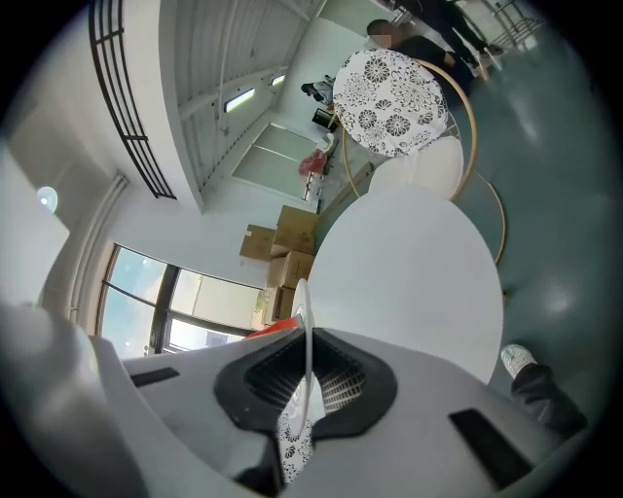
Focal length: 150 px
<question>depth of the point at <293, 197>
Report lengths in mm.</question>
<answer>3524</answer>
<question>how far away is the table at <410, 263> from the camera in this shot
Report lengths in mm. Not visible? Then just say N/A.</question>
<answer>174</answer>
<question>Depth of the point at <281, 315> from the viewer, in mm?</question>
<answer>1708</answer>
